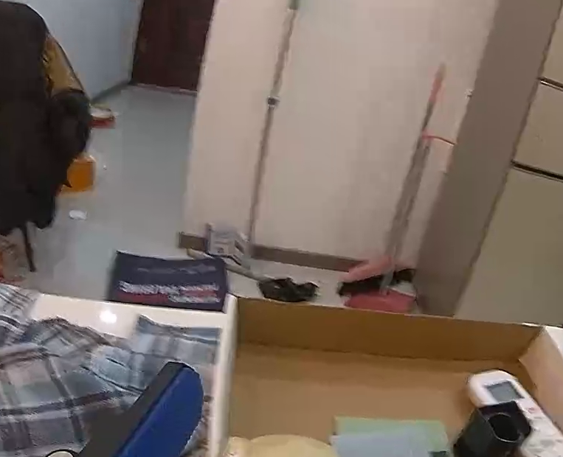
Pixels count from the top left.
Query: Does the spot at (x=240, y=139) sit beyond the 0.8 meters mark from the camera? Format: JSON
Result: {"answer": true}
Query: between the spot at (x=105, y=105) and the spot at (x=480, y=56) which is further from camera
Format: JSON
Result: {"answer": "spot at (x=105, y=105)"}
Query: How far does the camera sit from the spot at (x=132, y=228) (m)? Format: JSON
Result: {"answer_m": 1.9}
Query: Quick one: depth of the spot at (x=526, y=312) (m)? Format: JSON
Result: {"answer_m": 1.3}
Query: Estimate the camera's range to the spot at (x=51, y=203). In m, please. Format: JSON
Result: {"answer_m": 1.4}
